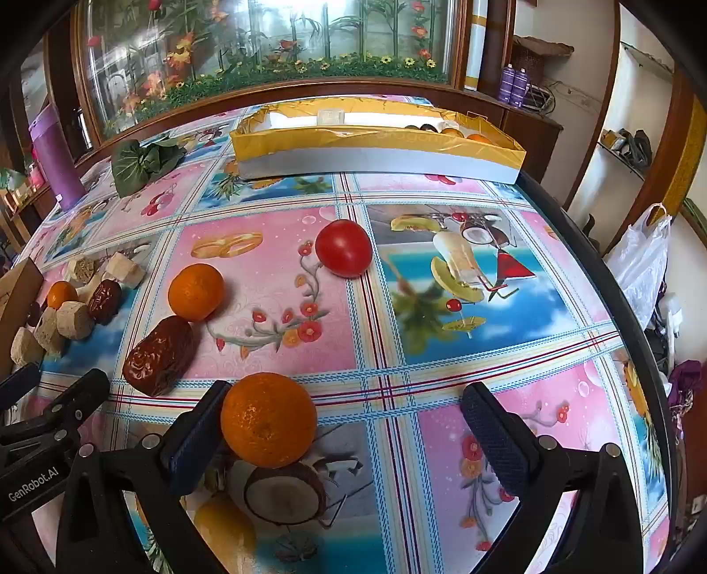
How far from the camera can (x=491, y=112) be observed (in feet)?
2.950

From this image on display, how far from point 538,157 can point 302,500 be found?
1.639 metres

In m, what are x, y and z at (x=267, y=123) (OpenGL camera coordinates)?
(-0.113, 0.252, -0.304)

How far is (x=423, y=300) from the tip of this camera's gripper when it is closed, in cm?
5.8

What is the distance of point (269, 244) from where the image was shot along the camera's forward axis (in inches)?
6.74

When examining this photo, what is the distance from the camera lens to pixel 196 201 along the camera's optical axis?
210 mm

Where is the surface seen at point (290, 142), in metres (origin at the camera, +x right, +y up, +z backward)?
(-0.049, 0.136, -0.195)

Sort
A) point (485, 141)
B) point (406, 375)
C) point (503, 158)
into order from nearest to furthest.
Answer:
1. point (406, 375)
2. point (503, 158)
3. point (485, 141)

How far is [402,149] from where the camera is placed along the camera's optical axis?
207 mm

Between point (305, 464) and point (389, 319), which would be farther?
point (389, 319)

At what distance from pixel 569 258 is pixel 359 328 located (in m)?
0.193

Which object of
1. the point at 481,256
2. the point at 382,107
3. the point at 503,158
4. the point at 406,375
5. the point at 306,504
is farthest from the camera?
the point at 382,107

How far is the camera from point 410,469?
94 mm

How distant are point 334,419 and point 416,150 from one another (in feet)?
0.731

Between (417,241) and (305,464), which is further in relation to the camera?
(417,241)

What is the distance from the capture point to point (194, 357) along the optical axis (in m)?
0.123

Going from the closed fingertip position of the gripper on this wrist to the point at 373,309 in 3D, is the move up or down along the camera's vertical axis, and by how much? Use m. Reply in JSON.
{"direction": "up", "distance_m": 0.034}

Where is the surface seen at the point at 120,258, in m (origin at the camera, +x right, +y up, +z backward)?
(-0.155, 0.031, -0.133)

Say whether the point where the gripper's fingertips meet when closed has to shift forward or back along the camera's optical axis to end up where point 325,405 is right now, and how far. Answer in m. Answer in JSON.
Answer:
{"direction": "back", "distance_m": 0.018}

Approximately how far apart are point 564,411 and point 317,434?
127 millimetres

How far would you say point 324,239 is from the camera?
5.58 inches

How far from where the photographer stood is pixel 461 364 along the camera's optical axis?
12.2cm

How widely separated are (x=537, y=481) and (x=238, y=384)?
100 millimetres

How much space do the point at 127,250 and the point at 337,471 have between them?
0.770ft

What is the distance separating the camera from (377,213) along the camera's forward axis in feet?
0.629

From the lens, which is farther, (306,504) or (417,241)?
(417,241)

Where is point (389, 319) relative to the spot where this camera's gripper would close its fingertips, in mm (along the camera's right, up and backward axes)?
(19, 29, -8)
